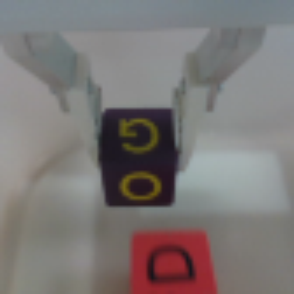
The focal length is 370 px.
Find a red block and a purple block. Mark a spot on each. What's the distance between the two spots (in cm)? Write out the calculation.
Red block: at (162, 264), depth ≈ 15.7 cm
Purple block: at (138, 155), depth ≈ 17.4 cm
Gap in the image plane ≈ 4.7 cm
Depth gap = 17.4 − 15.7 = 1.7 cm
Distance = √(gap in the image plane² + depth gap²) = √(4.7² + 1.7²) = 5.0 cm
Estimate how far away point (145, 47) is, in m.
0.226
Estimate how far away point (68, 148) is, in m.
0.246
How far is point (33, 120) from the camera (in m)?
0.221
